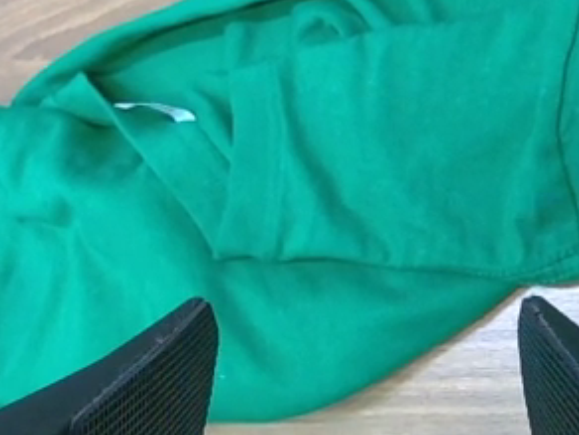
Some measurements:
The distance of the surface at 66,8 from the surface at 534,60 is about 30.2 cm.
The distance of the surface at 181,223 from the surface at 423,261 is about 10.9 cm.
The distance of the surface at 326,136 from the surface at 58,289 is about 16.3 cm.
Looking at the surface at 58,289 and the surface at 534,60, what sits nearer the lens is the surface at 534,60.
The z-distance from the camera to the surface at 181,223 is 33.1 cm.
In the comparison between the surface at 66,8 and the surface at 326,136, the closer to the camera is the surface at 326,136.
